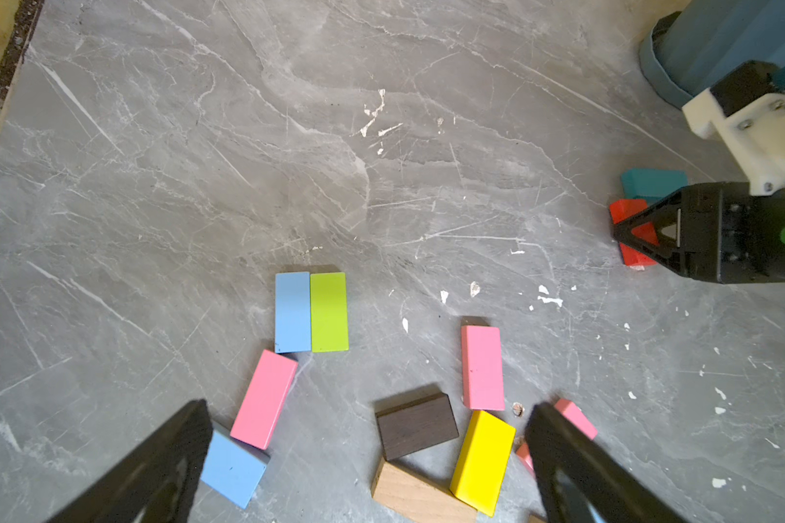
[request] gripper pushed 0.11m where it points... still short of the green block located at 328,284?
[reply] yes
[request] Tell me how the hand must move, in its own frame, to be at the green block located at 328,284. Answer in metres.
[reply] 0.028m to the left, 0.072m down and 0.168m forward
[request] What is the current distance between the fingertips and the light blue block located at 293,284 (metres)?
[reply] about 0.189m
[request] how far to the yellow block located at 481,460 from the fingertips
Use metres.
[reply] about 0.210m
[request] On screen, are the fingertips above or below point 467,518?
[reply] above
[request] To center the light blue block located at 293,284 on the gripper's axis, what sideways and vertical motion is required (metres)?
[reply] 0.058m to the left and 0.070m down
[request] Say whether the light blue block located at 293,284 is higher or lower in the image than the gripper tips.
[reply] higher
